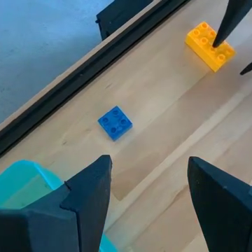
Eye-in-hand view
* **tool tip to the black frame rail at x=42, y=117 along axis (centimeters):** 20
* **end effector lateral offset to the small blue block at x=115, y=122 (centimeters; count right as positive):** -3
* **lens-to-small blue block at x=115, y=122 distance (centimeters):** 29
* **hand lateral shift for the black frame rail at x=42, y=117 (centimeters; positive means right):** -13
